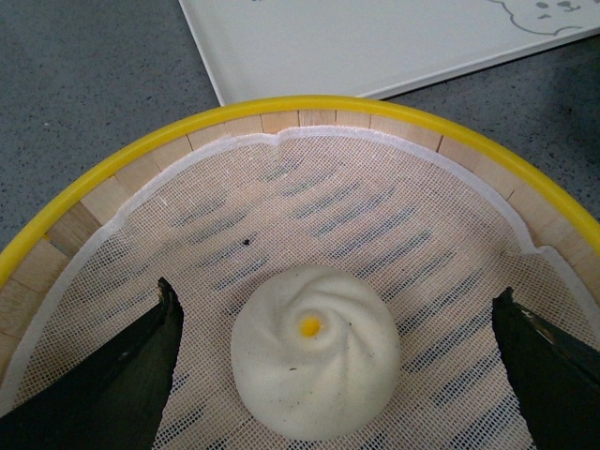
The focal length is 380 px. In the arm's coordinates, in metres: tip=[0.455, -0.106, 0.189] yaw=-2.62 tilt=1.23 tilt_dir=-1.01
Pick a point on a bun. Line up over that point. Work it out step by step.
Bun: at (315, 365)
Going straight down, the gripper lands at: (333, 329)
Offset right in the picture ≈ -0.005 m
Offset up in the picture ≈ -0.010 m
Picture right, in the arm's axes = (cos(yaw), sin(yaw)) = (cos(-2.62), sin(-2.62)) = (-0.867, -0.498)
Picture up, in the arm's axes = (-sin(yaw), cos(yaw)) = (0.498, -0.867)
Move = offset right × picture right + offset up × picture up = -0.005 × (-0.867, -0.498) + (-0.010) × (0.498, -0.867) = (-0.001, 0.011) m
Goal = tip + move = (0.455, -0.106) + (-0.001, 0.011) = (0.454, -0.095) m
Distance to move = √((-0.001)² + 0.011²) = 0.011 m
Lined up already (within 0.02 m)? 0.011 < 0.02, so yes
